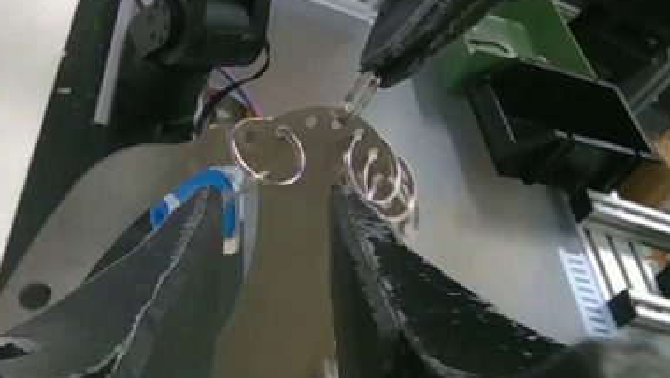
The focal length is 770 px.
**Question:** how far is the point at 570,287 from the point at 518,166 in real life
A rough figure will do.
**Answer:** The point at 518,166 and the point at 570,287 sit about 5 in from each other.

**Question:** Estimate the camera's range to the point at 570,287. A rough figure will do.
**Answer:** The point at 570,287 has a depth from the camera of 30 in.

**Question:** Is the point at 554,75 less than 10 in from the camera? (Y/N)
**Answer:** N

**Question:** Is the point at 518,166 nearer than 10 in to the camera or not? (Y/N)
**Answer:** N

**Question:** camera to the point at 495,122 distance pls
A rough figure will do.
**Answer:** The estimated depth of the point at 495,122 from the camera is 32 in.

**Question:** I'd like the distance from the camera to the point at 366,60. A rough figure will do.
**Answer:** Measured from the camera, the point at 366,60 is 9 in away.

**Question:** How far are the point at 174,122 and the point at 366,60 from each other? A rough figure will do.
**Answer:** The estimated distance from the point at 366,60 to the point at 174,122 is 16 in.

